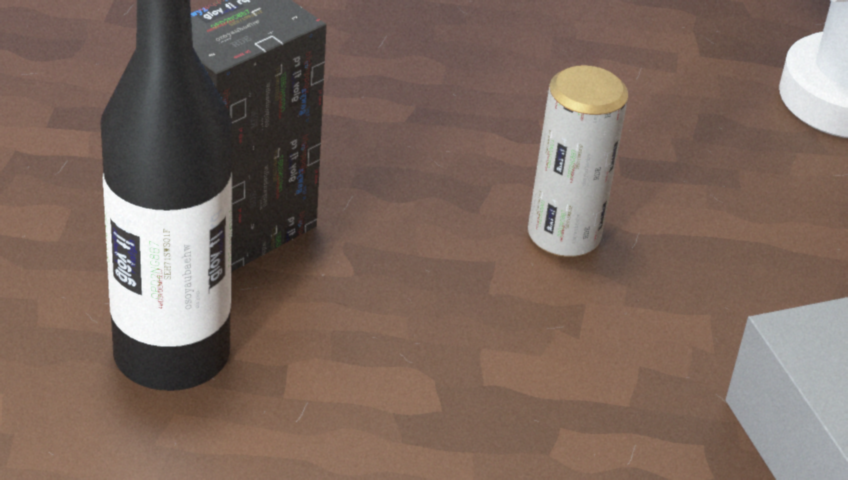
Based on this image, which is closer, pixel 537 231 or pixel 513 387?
pixel 513 387

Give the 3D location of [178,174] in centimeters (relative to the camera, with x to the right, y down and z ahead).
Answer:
(-14.0, -3.7, 100.5)

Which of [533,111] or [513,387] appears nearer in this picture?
[513,387]

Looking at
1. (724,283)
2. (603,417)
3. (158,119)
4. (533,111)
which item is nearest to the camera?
(158,119)

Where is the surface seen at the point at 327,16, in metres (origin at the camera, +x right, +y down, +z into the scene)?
(-0.080, -0.185, 1.452)

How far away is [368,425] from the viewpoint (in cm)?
110.9

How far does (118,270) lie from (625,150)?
1.470 ft

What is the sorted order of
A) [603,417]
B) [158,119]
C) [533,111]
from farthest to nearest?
[533,111]
[603,417]
[158,119]

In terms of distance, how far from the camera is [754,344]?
43.24 inches

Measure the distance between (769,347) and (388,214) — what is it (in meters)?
0.314

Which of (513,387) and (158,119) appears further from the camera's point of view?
(513,387)

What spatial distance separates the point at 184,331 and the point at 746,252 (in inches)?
16.66

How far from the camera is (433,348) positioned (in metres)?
1.166

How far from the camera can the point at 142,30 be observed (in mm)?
971

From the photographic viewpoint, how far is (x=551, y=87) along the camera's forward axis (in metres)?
1.176

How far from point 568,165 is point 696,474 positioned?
22.9 cm

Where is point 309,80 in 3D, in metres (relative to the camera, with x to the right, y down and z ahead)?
(-0.075, -0.105, 1.155)

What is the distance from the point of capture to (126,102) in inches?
39.14

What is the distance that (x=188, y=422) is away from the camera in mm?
1099

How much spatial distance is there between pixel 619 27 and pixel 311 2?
259 millimetres

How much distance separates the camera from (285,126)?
1.163 meters

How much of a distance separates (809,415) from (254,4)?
0.439 meters

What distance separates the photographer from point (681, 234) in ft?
4.183
